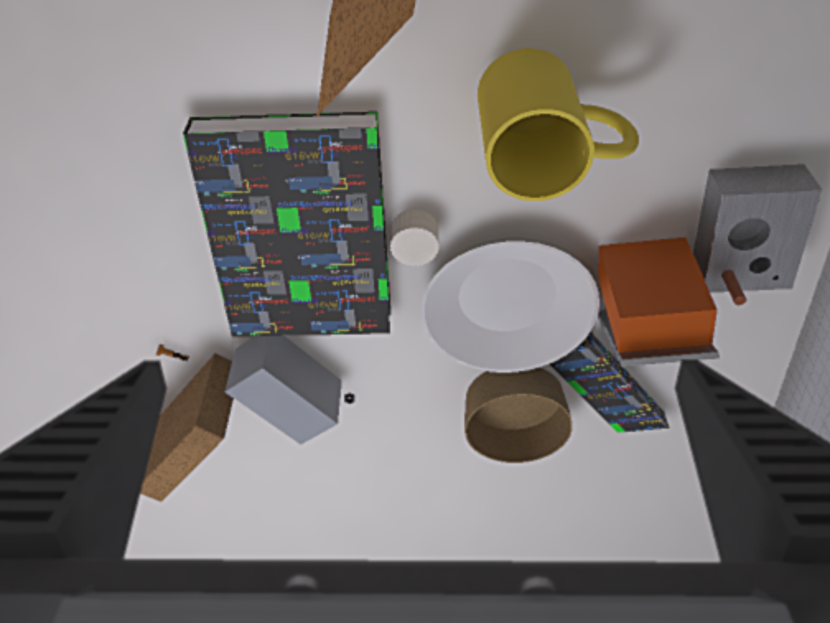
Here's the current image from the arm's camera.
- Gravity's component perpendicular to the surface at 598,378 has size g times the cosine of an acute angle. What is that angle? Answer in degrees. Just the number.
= 21
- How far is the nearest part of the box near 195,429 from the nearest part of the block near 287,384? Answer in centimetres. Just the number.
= 1.1
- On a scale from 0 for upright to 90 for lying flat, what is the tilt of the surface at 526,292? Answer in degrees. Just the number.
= 90
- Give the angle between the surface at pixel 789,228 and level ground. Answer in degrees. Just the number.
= 0
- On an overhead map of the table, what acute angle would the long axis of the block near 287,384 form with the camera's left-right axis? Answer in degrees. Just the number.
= 51
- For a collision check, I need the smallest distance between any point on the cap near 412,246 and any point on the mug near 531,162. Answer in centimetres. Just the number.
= 8.9
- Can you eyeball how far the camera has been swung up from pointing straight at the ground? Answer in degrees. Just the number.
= 43
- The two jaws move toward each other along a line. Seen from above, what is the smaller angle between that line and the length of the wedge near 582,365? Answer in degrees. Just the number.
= 52
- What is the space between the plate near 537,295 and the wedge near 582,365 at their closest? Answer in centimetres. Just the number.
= 1.1
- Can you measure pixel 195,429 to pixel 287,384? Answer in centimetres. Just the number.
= 8.3
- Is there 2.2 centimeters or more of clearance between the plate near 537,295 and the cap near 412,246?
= no
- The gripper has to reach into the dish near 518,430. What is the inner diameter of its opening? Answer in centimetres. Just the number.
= 9.4
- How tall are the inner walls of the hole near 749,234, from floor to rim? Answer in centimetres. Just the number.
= 1.2
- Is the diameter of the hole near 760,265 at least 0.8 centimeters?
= yes
